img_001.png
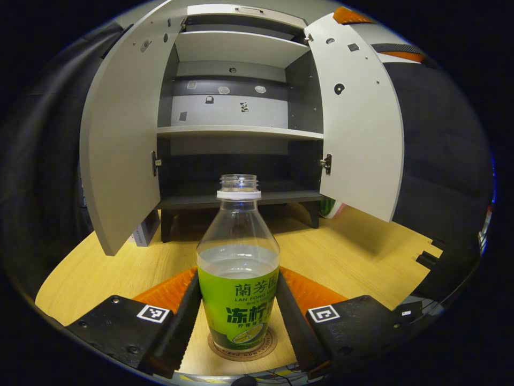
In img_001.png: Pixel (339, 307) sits 66 mm from the camera.
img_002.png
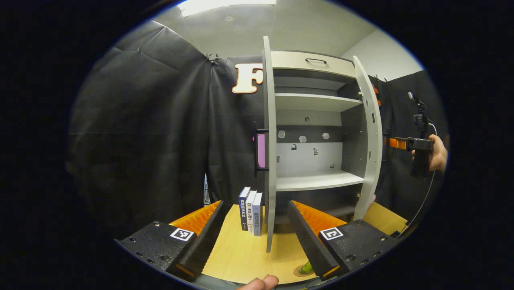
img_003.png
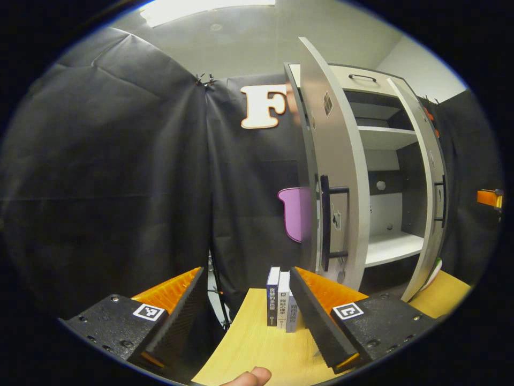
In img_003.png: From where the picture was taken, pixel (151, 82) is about 371 mm away.
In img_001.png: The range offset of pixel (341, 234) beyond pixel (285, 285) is 373 mm.
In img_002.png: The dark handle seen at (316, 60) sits 447 mm from the camera.
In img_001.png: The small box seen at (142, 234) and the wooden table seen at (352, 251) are 553 mm apart.
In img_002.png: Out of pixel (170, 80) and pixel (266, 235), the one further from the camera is pixel (266, 235).
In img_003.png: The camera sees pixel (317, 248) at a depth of 407 mm.
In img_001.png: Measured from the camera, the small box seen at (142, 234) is 351 mm away.
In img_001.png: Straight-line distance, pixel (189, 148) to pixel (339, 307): 625 mm.
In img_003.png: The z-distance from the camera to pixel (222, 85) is 769 mm.
